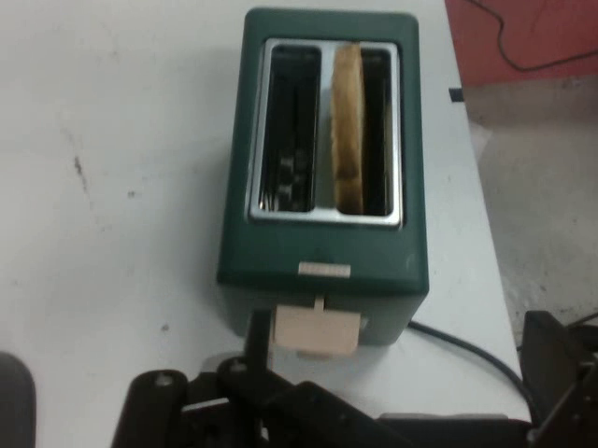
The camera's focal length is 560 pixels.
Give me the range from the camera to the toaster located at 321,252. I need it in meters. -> ~0.335 meters
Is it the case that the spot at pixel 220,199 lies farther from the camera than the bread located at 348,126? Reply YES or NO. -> YES
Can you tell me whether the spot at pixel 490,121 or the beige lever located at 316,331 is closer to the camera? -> The beige lever located at 316,331
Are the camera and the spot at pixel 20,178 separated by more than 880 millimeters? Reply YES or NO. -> NO
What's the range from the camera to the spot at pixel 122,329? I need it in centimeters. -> ~47.7 centimeters
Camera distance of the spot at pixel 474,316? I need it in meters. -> ~0.486 meters
